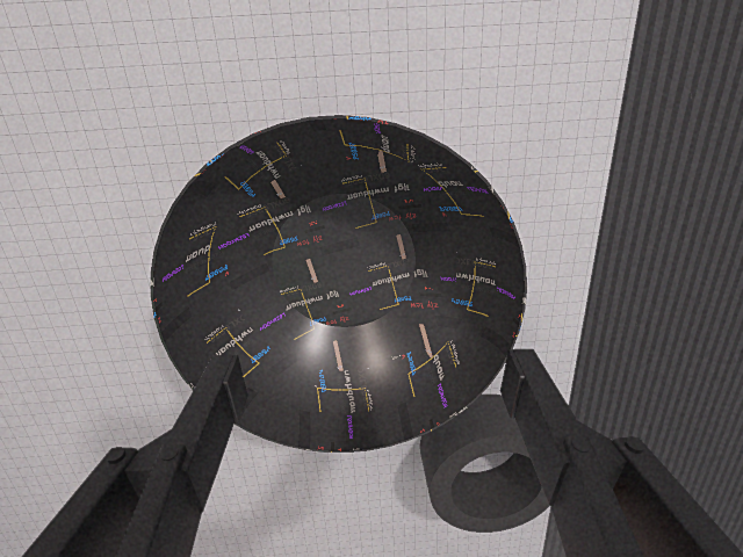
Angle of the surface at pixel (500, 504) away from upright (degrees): 0
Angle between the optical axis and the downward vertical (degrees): 23
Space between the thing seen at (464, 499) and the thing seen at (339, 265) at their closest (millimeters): 62
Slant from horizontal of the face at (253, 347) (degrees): 50
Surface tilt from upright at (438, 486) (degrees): 90
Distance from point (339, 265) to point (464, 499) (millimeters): 238
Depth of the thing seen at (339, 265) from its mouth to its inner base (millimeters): 75
